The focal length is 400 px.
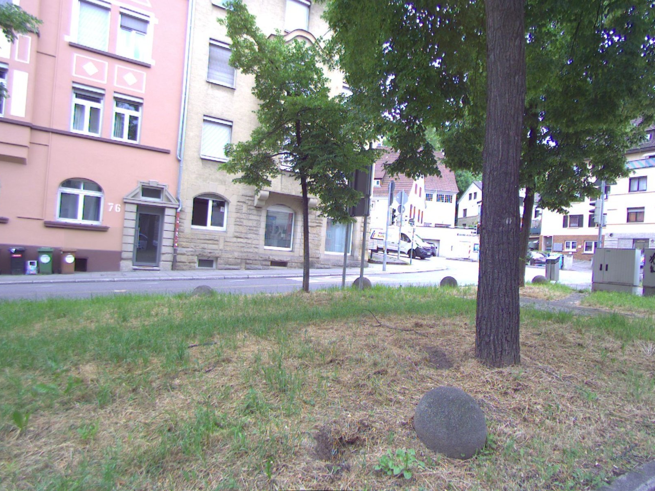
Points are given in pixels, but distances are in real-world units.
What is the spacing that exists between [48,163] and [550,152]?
16290mm

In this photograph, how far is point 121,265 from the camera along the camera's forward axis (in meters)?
15.2

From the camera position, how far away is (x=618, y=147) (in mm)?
10436

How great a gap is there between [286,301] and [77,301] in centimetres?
282

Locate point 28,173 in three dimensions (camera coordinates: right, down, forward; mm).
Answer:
(-10590, -2438, 14076)

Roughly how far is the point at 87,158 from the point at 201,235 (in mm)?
5087

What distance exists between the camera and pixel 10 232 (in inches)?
545

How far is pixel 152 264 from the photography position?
1578 centimetres

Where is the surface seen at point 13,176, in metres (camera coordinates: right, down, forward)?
(-10.97, -2.30, 13.87)

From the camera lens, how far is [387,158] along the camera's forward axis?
6.28 m

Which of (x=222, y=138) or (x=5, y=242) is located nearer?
(x=222, y=138)

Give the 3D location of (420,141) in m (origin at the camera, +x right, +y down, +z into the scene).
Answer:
(1.34, -1.45, 5.87)

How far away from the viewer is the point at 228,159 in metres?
8.20

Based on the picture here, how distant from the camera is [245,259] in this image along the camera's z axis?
1831cm

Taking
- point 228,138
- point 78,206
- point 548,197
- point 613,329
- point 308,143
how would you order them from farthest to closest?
point 78,206 → point 548,197 → point 308,143 → point 228,138 → point 613,329

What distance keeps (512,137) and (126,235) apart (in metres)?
15.5

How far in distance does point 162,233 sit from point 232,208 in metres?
3.17

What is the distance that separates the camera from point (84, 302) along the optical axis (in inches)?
213

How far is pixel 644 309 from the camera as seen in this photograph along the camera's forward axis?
23.8 feet

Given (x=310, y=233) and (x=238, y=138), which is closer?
(x=238, y=138)

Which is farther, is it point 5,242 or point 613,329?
point 5,242

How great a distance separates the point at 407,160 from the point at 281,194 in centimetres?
1353

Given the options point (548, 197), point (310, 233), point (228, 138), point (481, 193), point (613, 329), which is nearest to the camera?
point (481, 193)
